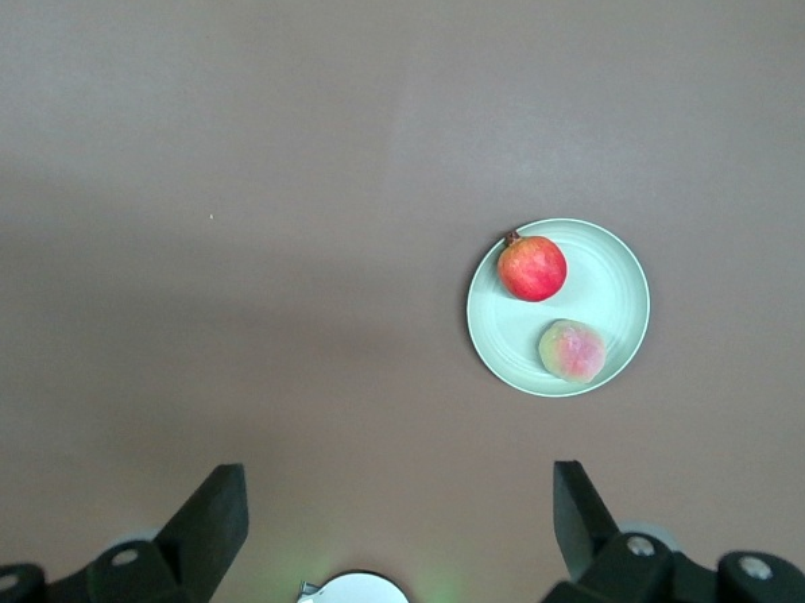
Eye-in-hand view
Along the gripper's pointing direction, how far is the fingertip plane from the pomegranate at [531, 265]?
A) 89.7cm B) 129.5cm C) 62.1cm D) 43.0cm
D
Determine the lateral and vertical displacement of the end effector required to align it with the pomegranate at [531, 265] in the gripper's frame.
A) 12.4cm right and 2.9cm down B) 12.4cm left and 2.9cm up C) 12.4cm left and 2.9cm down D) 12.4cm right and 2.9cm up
D
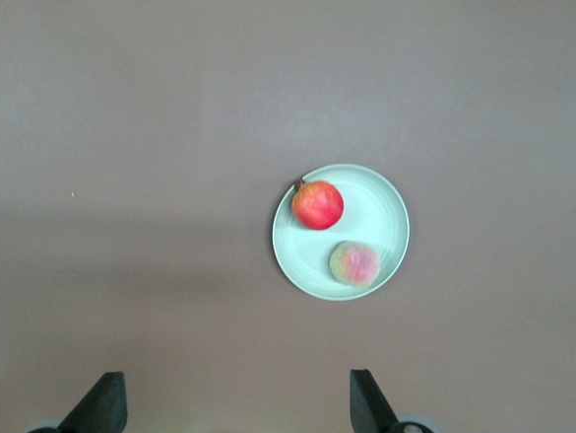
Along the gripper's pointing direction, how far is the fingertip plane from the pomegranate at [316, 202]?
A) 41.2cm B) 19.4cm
A
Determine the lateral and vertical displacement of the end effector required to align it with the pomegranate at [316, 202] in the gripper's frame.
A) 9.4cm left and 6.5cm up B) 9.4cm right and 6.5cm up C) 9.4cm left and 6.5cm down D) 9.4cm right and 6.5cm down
B
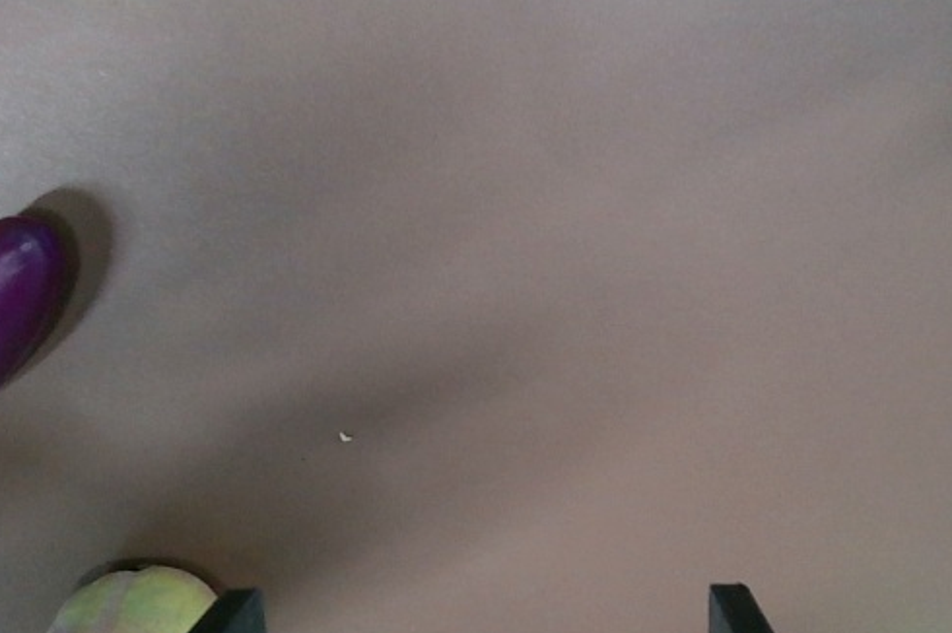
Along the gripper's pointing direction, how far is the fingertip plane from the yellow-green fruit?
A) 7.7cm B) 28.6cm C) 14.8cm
C
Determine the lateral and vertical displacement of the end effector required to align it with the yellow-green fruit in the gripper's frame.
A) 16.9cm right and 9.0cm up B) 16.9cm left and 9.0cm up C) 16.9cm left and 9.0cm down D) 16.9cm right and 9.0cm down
C
